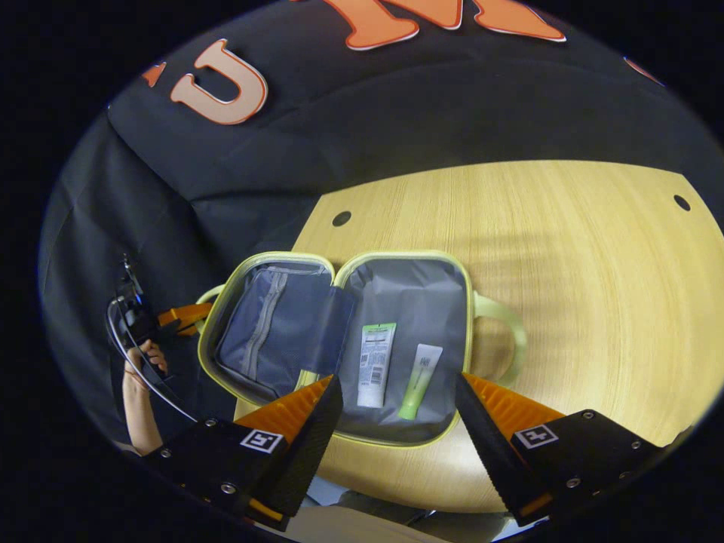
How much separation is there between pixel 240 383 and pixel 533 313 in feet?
1.635

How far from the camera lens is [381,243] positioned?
19.56 inches

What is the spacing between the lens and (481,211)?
0.414m

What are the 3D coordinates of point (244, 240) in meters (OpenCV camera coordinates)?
(-0.419, -0.127, 0.790)

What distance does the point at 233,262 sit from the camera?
829 mm

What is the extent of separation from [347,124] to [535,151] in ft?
1.333

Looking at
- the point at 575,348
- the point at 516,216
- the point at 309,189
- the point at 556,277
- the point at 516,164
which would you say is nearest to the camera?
the point at 575,348

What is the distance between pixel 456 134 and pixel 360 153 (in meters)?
0.225

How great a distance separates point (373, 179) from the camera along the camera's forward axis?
612 mm

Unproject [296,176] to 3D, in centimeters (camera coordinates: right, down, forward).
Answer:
(-18.8, -30.1, 61.9)

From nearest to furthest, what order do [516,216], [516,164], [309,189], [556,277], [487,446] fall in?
1. [487,446]
2. [556,277]
3. [516,216]
4. [516,164]
5. [309,189]

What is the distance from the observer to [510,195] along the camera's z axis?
15.65 inches

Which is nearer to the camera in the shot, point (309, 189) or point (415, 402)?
point (415, 402)

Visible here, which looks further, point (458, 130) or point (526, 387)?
point (458, 130)

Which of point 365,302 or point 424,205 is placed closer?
point 365,302

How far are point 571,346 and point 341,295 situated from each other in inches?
14.11

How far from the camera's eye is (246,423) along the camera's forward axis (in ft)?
0.275

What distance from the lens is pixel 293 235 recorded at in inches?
32.64

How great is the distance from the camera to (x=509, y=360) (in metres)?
0.258

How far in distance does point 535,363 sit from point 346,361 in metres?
0.283

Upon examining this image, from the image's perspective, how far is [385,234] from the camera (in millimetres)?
506

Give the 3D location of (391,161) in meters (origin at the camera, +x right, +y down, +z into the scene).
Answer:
(0.064, -0.298, 0.521)

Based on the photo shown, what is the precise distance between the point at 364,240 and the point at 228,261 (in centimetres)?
58.8
